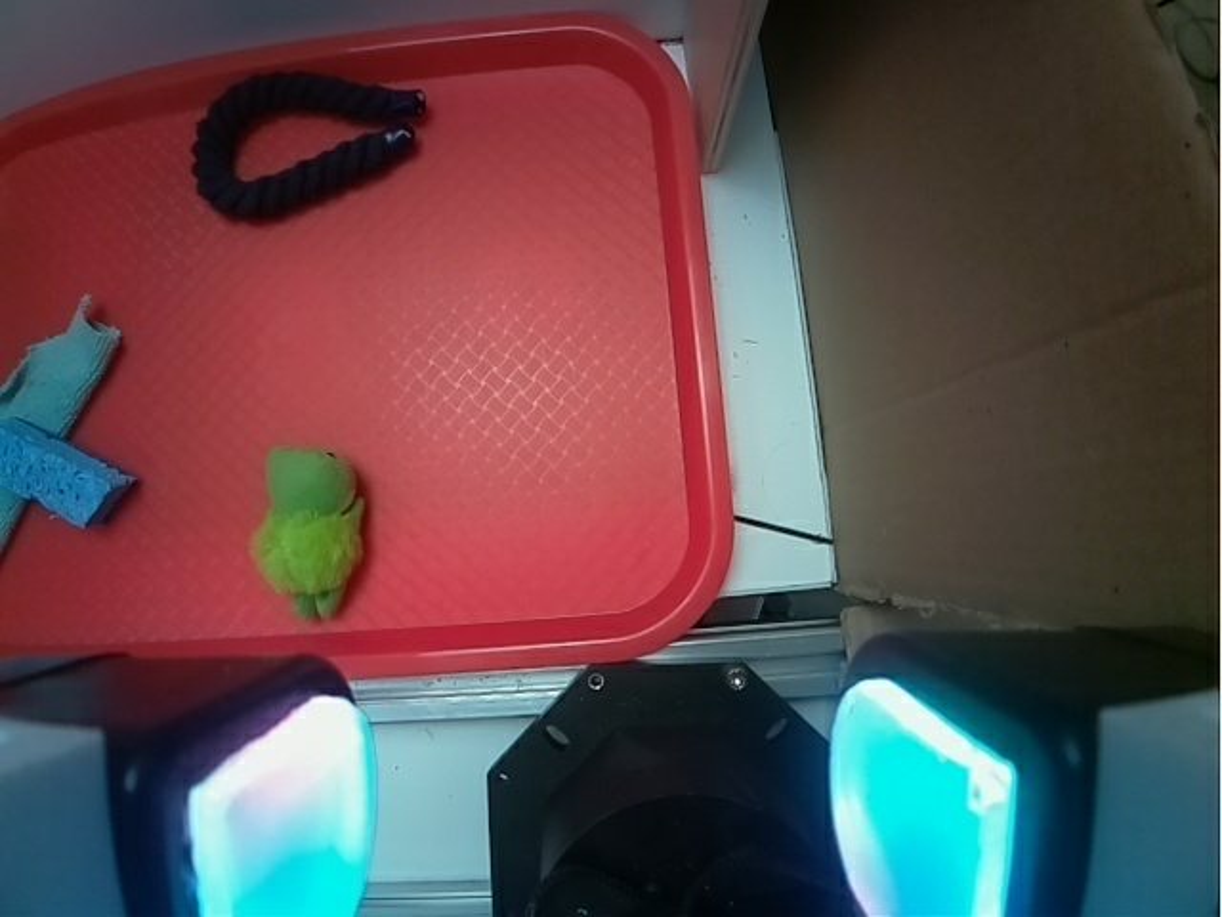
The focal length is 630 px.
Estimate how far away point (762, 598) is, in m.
0.283
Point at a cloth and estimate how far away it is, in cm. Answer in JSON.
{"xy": [56, 379], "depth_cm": 28.9}
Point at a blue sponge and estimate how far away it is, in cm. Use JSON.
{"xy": [60, 480], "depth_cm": 27.4}
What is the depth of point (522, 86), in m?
0.307
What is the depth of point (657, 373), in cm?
29.2
